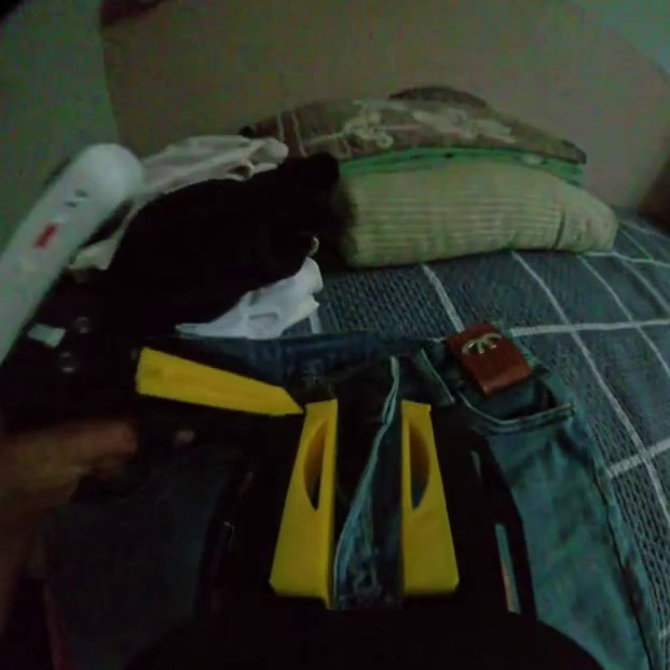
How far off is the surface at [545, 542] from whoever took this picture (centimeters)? 19 cm.
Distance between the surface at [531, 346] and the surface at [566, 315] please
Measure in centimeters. 13 cm.
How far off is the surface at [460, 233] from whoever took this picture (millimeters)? 458 mm.
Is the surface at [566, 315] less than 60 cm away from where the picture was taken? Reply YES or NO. YES.
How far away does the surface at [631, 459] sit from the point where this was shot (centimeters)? 23 cm.
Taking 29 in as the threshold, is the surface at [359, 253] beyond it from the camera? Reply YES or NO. NO.
